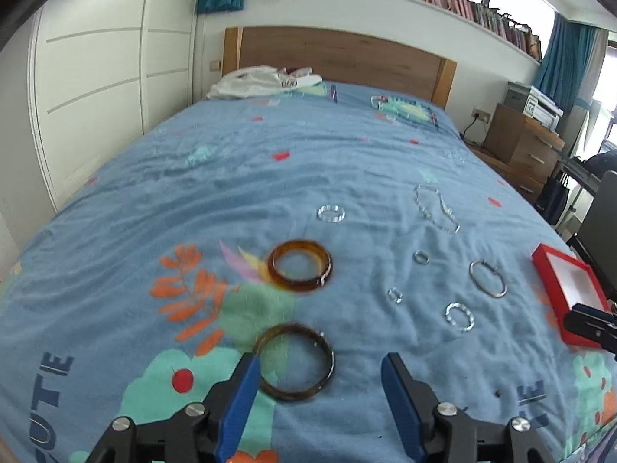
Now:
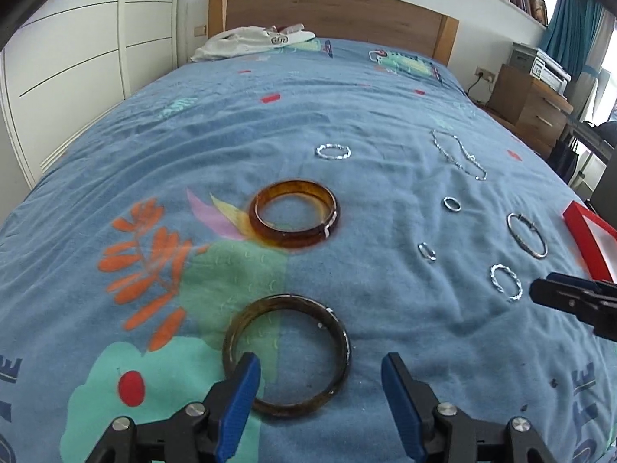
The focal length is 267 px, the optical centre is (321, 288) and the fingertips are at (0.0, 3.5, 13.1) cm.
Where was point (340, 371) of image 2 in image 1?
[327, 373]
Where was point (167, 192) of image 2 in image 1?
[203, 241]
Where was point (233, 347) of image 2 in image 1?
[257, 356]
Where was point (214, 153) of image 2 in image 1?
[239, 211]
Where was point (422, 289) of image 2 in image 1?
[388, 322]
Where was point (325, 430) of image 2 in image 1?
[316, 410]
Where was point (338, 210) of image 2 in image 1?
[331, 264]
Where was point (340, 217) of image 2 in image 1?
[332, 270]
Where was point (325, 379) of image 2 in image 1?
[317, 378]
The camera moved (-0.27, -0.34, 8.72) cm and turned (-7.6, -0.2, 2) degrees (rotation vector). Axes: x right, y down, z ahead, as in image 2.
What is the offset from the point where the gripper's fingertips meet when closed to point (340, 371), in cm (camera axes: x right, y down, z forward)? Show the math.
Match in image 1: (327, 373)
Lens distortion: small
Corrected for the turn = (327, 373) rotated by (7.6, 0.2, -2) degrees = (330, 335)
Disparity in y = 335 - 371 = -36 px
Pixels from centre = 335 - 288 = 47 px
Depth = (focal length × move down - pixels from centre × move ahead) / disparity = (267 × (-0.34) - 47 × 8.72) / (-36) = (-90.78 - 409.84) / (-36) = -500.62 / (-36) = 13.9 cm
Right of the camera ≈ 1.0 cm
Down from the camera ≈ 4.5 cm
From the fingertips = (right, down, depth) - fingertips = (1.0, 4.5, 13.9) - (0.0, 3.5, 13.1) = (1.0, 1.0, 0.8) cm
Between the fingers? maybe
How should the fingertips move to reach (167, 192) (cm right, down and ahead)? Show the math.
Match in image 1: (203, 241)
Lens distortion: too large to triangulate
Estimated depth ≈ 21.0 cm
Right of the camera ≈ -14.7 cm
Down from the camera ≈ -9.1 cm
From the fingertips = (right, down, depth) - fingertips = (-14.7, -9.1, 21.0) - (0.0, 3.5, 13.1) = (-14.7, -12.6, 7.9) cm
Between the fingers? no
